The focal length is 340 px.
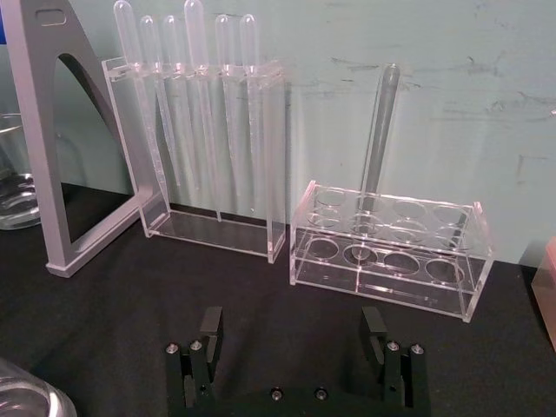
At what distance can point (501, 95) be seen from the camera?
0.27 m

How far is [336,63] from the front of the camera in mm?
303

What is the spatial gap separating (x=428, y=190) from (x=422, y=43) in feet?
0.44

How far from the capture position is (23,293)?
318mm

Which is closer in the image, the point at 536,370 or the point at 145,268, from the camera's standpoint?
the point at 536,370

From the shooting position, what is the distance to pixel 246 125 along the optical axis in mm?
368

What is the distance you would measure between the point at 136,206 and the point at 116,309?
15.6 centimetres

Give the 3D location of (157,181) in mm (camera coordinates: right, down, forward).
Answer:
(-133, -31, 384)

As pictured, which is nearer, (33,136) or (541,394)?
(541,394)

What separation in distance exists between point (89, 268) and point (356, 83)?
1.038ft

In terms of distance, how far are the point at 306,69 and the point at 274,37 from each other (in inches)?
1.60

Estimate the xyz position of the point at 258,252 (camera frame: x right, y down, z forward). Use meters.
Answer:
(-0.018, 0.046, 0.360)

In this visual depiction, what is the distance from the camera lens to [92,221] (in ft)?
1.39

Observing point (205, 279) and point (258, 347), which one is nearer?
point (258, 347)

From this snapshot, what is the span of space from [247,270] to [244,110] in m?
0.17

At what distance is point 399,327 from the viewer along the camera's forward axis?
27.8cm

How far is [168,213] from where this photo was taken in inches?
16.44

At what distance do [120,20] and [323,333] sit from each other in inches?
12.15

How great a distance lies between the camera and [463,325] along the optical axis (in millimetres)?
280

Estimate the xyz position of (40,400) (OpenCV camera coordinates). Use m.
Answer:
(-0.145, 0.118, 0.209)

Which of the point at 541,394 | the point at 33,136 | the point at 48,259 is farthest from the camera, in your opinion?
the point at 48,259

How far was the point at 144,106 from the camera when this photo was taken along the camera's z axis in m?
0.33

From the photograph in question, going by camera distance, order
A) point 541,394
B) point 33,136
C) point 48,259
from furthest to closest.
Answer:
point 48,259 > point 33,136 > point 541,394
